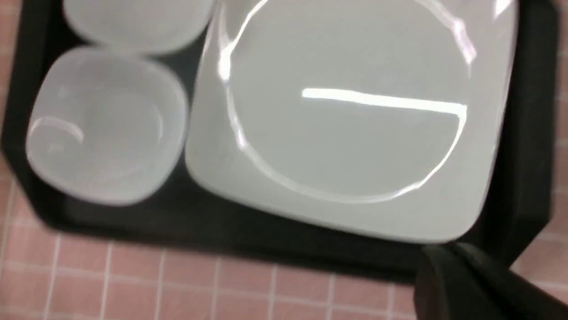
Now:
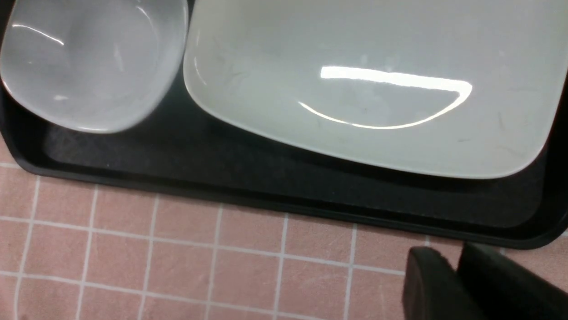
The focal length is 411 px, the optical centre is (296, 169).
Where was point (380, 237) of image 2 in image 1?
[351, 283]
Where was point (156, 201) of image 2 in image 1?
[163, 254]
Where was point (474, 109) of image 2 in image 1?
[427, 179]
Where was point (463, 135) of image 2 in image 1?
[417, 201]
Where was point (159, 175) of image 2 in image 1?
[166, 231]
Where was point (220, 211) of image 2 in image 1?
[218, 262]
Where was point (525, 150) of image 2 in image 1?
[465, 217]
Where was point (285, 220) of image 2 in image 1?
[274, 270]
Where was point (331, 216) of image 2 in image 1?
[312, 268]
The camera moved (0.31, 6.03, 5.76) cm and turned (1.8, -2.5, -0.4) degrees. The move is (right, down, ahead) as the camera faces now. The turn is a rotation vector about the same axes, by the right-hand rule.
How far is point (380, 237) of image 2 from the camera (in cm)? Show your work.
In image 1: (351, 283)
Lens distortion: small
With the camera's turn undone = (351, 283) rotated by (-1.8, 2.5, 0.4) degrees = (369, 298)
Shift in y = 298 - 237 = 61 px
Pixels from centre = 298 - 169 = 129 px
Depth = (focal length × move down - pixels from centre × move ahead) / shift = (411 × 6.03 - 129 × 5.76) / 61 = (2478.33 - 743.04) / 61 = 1735.29 / 61 = 28.4 cm
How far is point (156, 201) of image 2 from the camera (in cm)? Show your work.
In image 1: (163, 254)
Lens distortion: small
With the camera's turn undone = (163, 254) rotated by (-1.8, 2.5, 0.4) degrees = (181, 265)
Shift in y = 265 - 201 = 64 px
Pixels from centre = 265 - 169 = 96 px
Depth = (focal length × move down - pixels from centre × move ahead) / shift = (411 × 6.03 - 96 × 5.76) / 64 = (2478.33 - 552.96) / 64 = 1925.37 / 64 = 30.1 cm
